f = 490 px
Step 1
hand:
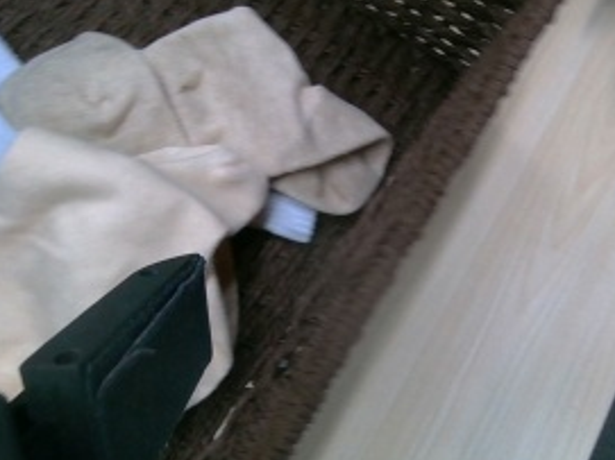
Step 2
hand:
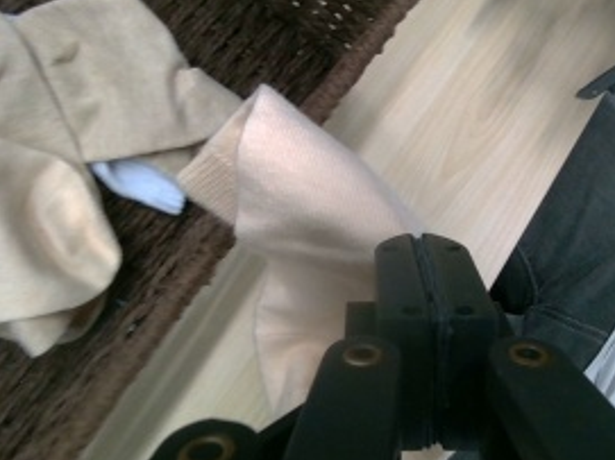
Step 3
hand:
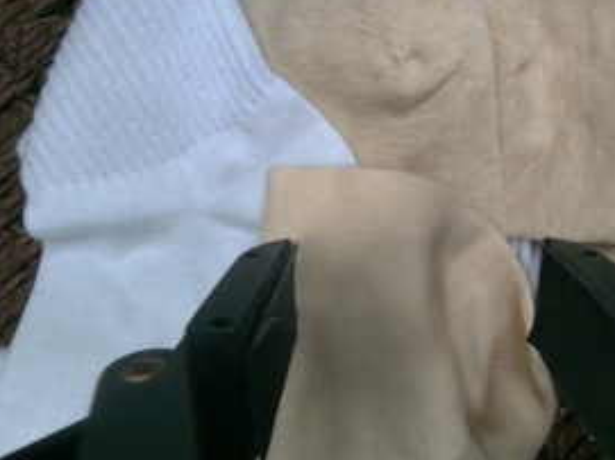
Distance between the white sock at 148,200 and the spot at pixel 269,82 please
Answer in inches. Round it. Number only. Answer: 2
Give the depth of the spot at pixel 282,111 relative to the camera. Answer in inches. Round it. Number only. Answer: 5
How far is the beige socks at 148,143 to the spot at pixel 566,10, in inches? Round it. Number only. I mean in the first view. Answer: 11
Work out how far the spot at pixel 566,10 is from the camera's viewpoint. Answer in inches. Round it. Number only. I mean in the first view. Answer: 12
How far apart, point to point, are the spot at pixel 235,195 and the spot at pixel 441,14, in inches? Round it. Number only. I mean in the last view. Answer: 3
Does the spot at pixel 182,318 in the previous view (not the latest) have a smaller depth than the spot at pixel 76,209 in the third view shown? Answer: no
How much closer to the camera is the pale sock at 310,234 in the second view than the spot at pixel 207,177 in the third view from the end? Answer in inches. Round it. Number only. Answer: 3
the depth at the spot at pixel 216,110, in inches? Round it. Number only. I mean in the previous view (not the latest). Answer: 10
